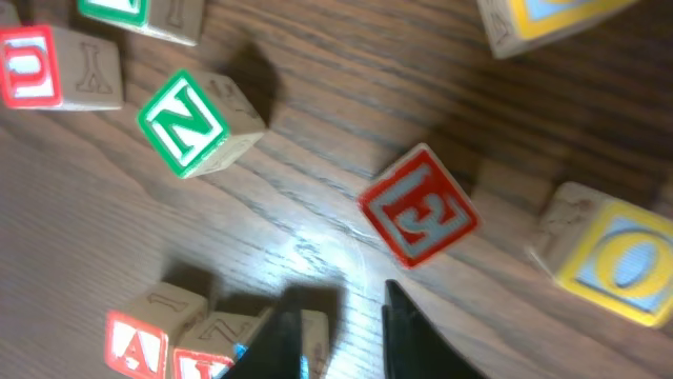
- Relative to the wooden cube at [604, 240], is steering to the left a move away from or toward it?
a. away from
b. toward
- a
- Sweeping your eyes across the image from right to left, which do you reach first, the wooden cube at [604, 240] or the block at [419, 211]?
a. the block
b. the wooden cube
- b
